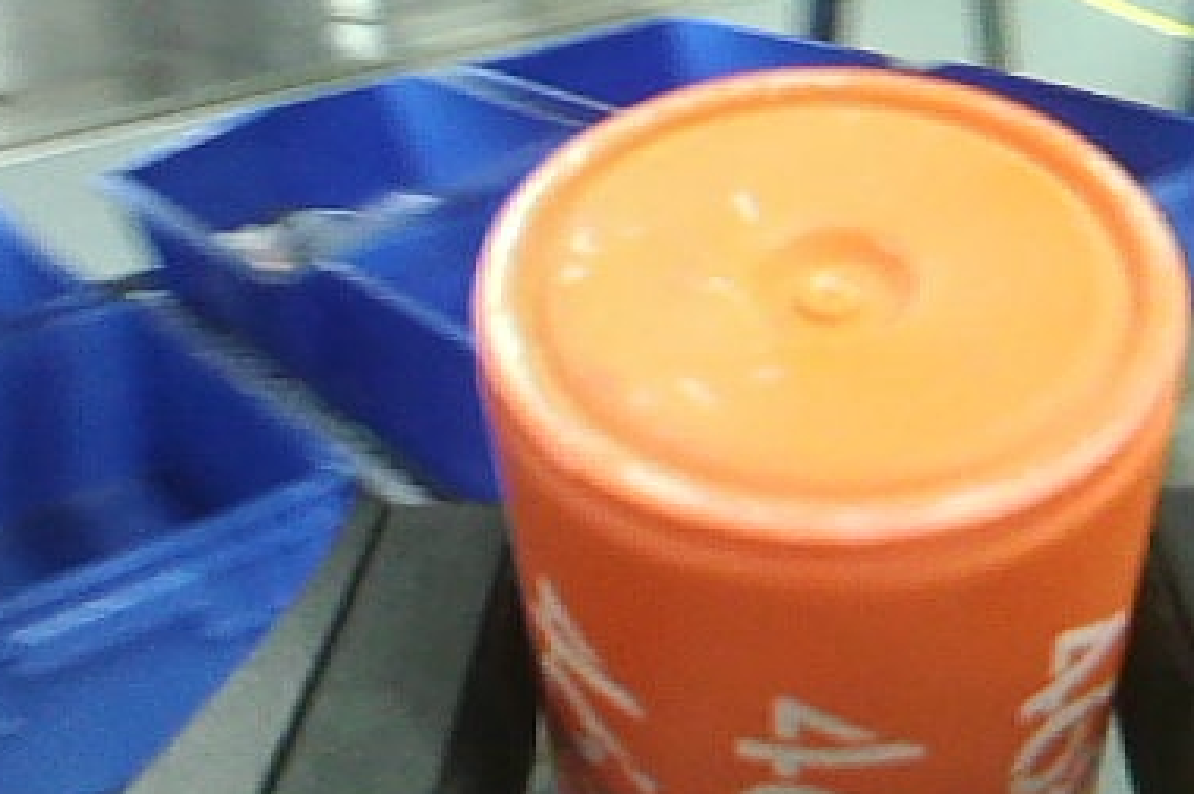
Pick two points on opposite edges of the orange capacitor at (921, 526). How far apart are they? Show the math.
Physical size ≈ 3.8 cm
Edges: (511, 526), (1151, 526)
Size in the image = 1151 - 511 = 640 px
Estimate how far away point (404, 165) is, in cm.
174.3
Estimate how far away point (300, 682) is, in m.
0.09
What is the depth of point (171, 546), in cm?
101.7
